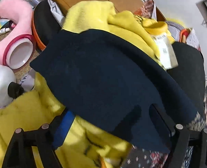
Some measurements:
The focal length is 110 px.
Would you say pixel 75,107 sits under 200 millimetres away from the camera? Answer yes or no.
yes
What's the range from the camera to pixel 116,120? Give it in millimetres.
It's about 100 millimetres away.
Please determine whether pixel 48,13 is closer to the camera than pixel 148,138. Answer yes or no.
no
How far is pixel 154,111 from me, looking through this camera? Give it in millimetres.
I'd say 90 millimetres.
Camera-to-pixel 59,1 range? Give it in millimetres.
The camera is 193 millimetres from pixel 59,1.
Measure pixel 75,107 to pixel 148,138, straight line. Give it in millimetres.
Somewhere around 82 millimetres.
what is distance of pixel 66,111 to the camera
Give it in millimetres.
Roughly 91 millimetres.
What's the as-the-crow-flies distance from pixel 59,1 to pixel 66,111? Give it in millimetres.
Approximately 269 millimetres.
